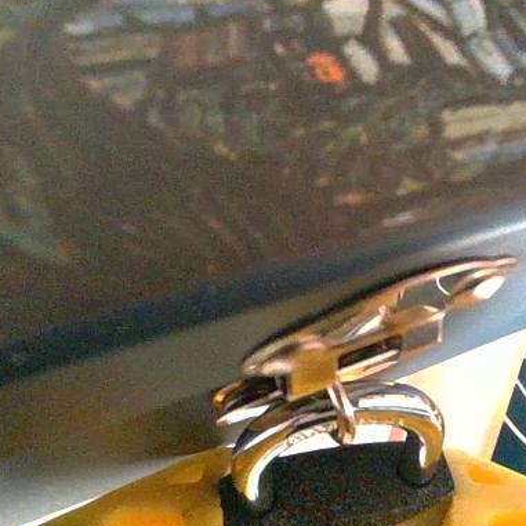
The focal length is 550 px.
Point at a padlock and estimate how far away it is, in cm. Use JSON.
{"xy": [325, 521], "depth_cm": 7.5}
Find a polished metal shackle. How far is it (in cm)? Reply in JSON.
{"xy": [383, 403], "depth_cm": 7.4}
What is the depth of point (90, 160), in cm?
4.8
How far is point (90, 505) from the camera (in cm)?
7.4
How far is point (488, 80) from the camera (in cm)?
5.8
